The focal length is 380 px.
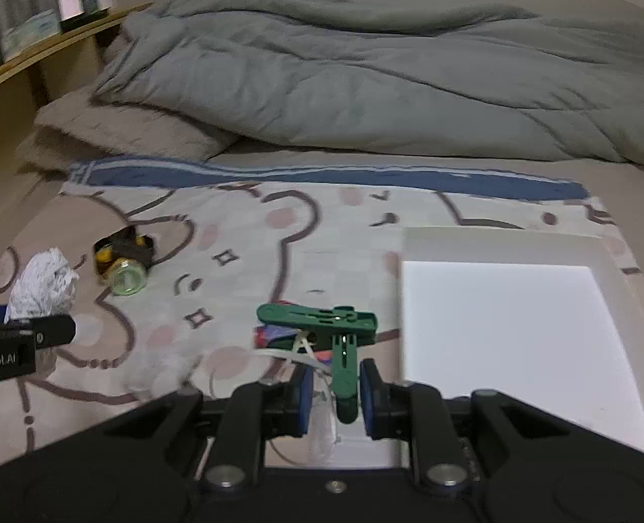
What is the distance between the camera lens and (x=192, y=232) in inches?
20.89

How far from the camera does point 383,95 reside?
2.172ft

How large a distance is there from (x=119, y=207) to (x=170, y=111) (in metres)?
0.226

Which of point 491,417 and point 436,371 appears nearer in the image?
point 491,417

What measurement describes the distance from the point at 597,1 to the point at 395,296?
1.232 m

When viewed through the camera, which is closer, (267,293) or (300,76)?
(267,293)

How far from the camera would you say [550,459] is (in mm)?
51

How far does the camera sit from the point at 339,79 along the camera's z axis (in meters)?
0.686

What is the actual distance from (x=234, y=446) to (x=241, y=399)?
21mm

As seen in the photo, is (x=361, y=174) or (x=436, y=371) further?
(x=361, y=174)

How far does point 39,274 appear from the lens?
0.586 ft

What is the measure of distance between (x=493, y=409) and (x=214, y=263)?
45.0 cm

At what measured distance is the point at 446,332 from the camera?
0.377 meters

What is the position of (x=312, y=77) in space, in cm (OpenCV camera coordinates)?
(-2.3, -36.9, 69.5)

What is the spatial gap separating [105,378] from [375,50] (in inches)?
30.03

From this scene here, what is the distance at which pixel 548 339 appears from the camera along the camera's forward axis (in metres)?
0.351

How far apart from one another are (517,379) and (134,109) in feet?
2.513

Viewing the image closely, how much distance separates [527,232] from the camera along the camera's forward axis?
413 mm

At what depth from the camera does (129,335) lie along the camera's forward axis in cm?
40.7

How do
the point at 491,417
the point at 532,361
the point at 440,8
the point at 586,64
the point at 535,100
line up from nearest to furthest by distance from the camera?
the point at 491,417
the point at 532,361
the point at 535,100
the point at 586,64
the point at 440,8

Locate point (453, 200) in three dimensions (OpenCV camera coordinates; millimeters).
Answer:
(190, -90, 522)

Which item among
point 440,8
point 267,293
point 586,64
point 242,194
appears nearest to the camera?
point 267,293

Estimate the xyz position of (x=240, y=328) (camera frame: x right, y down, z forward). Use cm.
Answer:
(-8.9, 7.3, 40.4)
